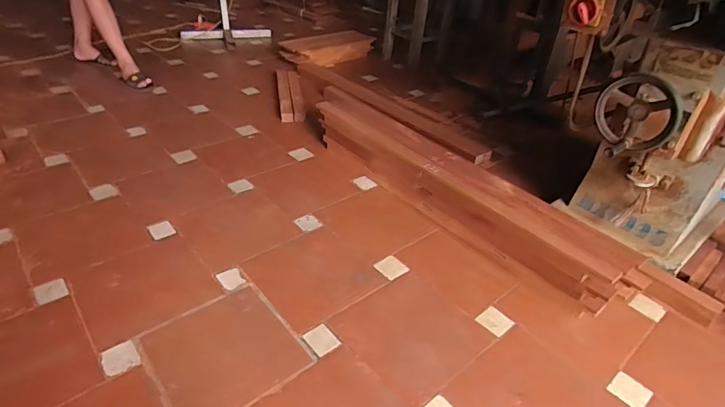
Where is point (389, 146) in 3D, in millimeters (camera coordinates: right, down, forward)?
(99, -211, 1632)

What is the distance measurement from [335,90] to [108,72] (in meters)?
1.173

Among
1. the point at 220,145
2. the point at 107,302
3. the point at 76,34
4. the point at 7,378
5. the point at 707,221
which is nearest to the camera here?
the point at 7,378

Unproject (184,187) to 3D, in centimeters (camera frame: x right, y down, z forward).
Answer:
(-60.0, -5.5, 149.2)

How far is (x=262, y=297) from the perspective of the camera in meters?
1.120

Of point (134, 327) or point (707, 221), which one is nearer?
point (134, 327)

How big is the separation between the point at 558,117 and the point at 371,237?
1.230m

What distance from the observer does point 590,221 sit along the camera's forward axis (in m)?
1.410

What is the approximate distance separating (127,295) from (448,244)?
887 mm

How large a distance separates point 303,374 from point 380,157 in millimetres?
806

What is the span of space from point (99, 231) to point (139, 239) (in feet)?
0.440

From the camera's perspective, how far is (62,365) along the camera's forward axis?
92.8 centimetres

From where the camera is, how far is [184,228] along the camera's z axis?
131.8cm

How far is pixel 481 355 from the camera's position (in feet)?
3.364

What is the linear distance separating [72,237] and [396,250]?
92.9 cm

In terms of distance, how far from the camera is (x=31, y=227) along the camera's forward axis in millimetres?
1270

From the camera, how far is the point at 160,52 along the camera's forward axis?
2586 millimetres

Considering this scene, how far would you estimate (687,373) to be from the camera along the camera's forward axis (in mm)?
1031

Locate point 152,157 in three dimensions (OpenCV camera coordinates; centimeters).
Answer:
(-77.6, -17.0, 163.5)

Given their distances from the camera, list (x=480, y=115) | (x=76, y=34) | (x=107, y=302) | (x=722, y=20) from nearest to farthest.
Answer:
(x=107, y=302) < (x=722, y=20) < (x=480, y=115) < (x=76, y=34)

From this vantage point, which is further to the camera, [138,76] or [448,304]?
[138,76]

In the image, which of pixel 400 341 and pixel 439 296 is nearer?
pixel 400 341

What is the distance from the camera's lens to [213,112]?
198.3cm
